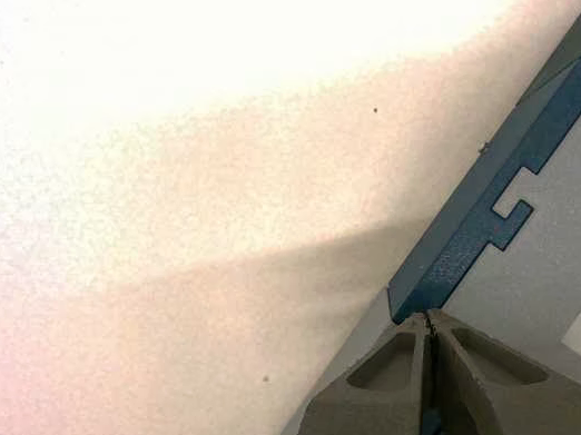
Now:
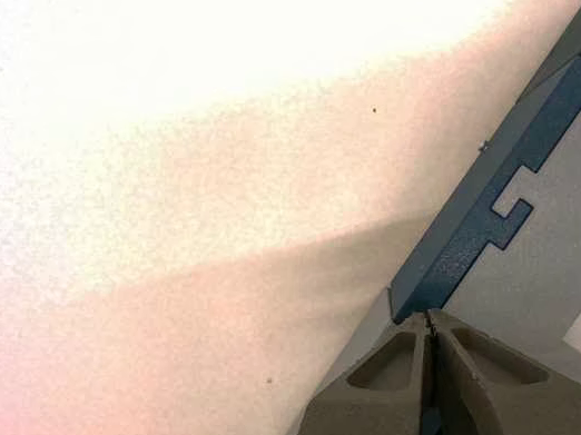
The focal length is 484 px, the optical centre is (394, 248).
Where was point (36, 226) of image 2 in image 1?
[34, 220]
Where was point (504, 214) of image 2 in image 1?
[505, 214]
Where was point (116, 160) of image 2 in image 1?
[116, 155]
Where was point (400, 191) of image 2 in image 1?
[400, 191]
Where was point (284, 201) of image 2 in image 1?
[284, 199]
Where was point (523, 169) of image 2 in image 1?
[524, 171]
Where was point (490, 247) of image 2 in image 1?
[490, 247]
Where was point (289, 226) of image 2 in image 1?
[289, 224]
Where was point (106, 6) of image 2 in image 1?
[108, 0]
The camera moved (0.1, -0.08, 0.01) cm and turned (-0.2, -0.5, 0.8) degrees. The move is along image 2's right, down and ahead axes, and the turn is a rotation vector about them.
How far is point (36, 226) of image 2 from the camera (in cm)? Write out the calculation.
Match in image 1: (34, 220)
Lens distortion: small
Corrected for the turn = (34, 220) rotated by (0.2, 0.5, -0.8) degrees = (40, 223)
Parallax in x = 40 − 36 = 4 px, too small to triangulate
Estimated depth ≈ 15.6 cm
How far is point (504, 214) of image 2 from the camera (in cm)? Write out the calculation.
Match in image 1: (505, 214)
Lens distortion: small
Corrected for the turn = (505, 214) rotated by (0.2, 0.5, -0.8) degrees = (509, 211)
Parallax in x = 509 − 504 = 5 px, too small to triangulate
Estimated depth ≈ 14.2 cm
